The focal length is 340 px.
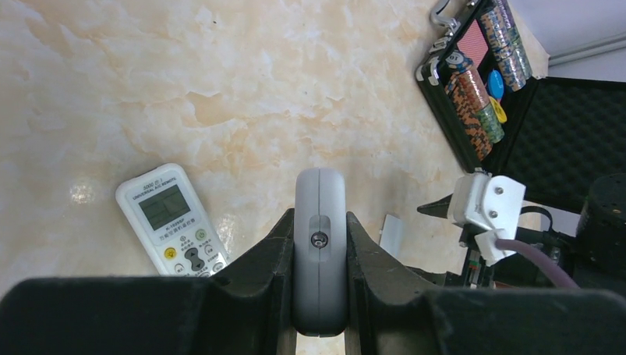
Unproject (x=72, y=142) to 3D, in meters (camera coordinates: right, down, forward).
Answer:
(-0.164, -0.024, 0.230)

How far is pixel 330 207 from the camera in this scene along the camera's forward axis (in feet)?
0.355

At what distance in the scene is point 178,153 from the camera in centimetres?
27.3

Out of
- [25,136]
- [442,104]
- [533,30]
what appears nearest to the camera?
[25,136]

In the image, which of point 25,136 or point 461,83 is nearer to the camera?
point 25,136

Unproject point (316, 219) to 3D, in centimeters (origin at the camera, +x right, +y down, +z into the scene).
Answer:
(0.1, 1.3, 10.7)

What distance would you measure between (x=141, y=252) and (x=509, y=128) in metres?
0.587

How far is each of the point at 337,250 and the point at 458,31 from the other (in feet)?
1.610

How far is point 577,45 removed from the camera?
809mm

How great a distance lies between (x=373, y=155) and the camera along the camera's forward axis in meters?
0.413

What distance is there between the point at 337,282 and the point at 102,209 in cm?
21.0

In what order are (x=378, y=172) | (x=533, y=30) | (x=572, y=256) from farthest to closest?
(x=533, y=30), (x=378, y=172), (x=572, y=256)

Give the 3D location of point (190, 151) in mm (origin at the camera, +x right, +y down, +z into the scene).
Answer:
(-101, -21, 279)

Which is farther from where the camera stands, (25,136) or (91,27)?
(91,27)

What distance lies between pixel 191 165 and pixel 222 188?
3.3 centimetres

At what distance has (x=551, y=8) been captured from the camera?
2.349 feet

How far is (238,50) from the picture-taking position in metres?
0.309

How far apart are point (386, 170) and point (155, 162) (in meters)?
0.271

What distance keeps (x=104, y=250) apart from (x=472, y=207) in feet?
0.882

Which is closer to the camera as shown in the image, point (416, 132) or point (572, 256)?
point (572, 256)

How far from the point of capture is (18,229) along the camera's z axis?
21.2 cm

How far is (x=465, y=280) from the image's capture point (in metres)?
0.288

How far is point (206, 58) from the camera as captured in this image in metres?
0.289
